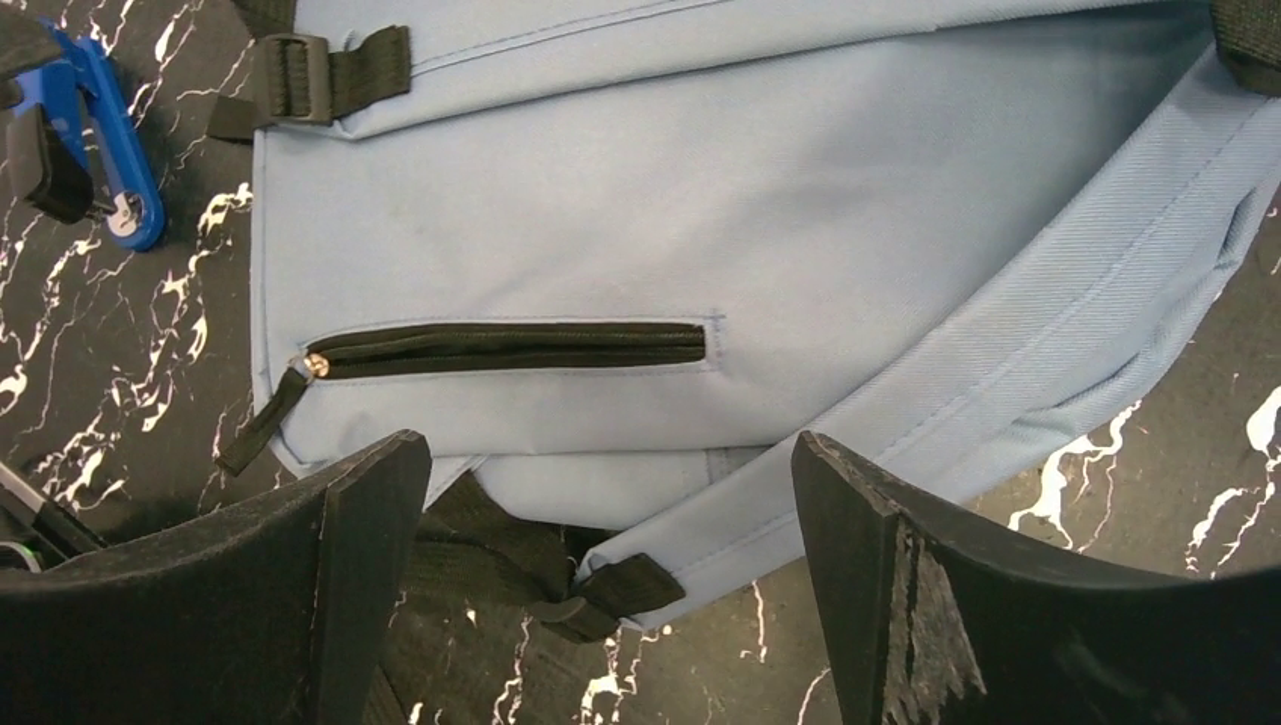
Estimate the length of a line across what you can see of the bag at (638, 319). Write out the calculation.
Actual size ~ 36.0 cm
Endpoints: (253, 319), (1198, 319)
Size in pixels = 1198 - 253 = 945 px
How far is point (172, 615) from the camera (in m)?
0.07
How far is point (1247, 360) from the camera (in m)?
0.25
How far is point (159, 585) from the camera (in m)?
0.07
